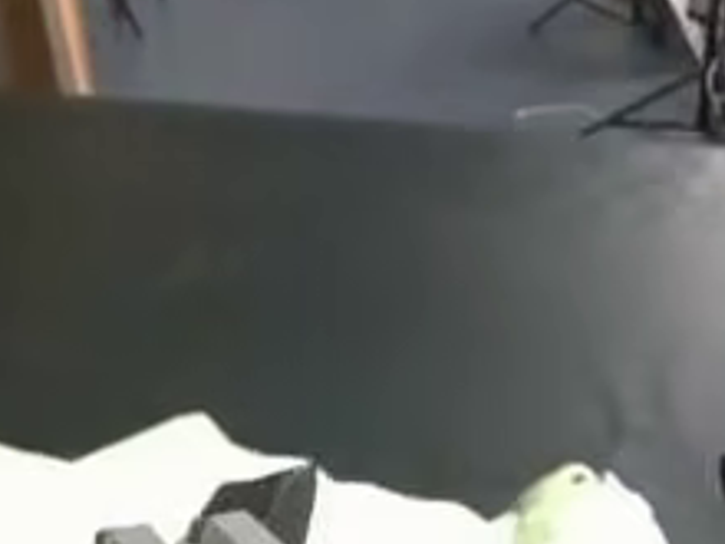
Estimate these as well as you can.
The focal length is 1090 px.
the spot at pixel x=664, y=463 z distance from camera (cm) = 34.4
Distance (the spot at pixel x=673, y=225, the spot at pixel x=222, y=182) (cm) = 21.8
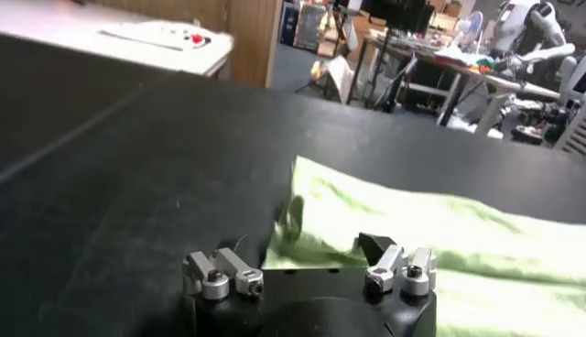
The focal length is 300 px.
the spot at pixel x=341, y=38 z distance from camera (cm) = 365.6
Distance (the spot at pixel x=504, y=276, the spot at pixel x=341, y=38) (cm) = 382.6
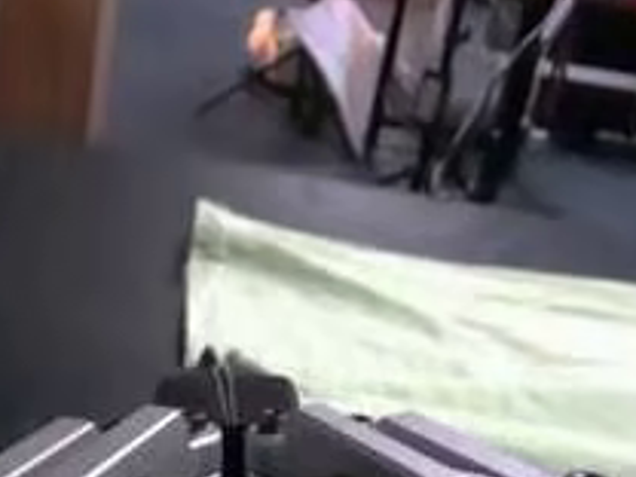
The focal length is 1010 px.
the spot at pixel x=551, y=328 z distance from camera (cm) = 49.3
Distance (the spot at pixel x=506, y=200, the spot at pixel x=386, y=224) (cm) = 271.5
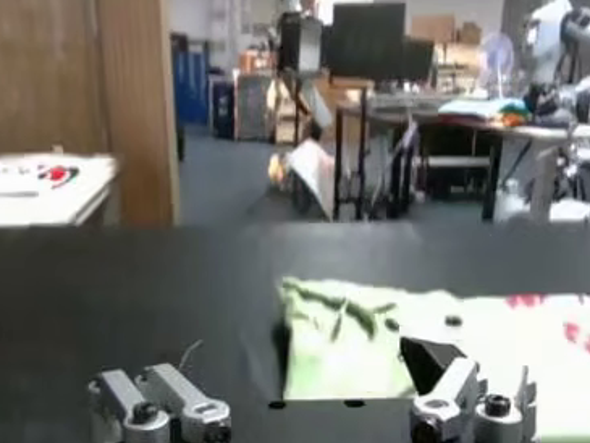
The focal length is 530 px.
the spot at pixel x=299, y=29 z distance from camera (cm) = 304.8
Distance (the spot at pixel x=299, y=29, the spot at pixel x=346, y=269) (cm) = 271.4
